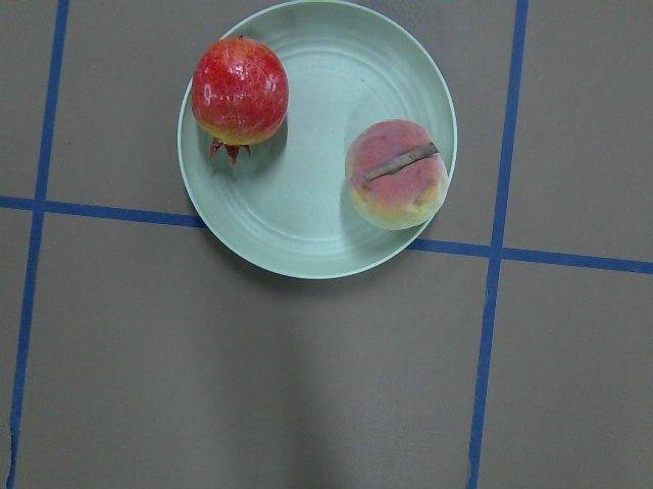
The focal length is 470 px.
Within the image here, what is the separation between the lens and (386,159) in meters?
0.343

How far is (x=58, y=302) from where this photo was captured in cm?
41.6

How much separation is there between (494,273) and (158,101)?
1.092 ft

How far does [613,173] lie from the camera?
1.353 ft

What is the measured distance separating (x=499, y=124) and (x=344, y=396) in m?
0.276

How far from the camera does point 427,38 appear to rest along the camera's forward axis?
1.358ft

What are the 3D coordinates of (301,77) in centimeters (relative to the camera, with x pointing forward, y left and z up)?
(41.0, 2.2, 14.4)

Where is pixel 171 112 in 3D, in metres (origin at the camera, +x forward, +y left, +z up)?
(0.416, 0.137, 0.115)

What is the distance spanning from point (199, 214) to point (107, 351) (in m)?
0.153

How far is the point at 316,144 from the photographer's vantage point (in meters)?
0.411

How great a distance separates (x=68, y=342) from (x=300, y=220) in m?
0.232

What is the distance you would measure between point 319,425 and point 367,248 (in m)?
0.163

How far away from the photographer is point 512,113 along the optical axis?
0.413 m

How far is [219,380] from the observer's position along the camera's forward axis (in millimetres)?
415

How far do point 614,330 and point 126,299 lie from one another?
0.431 metres

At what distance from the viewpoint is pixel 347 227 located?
410 millimetres

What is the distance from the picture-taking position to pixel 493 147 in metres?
0.414

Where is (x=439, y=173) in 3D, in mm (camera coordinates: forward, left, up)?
(341, -81, 50)
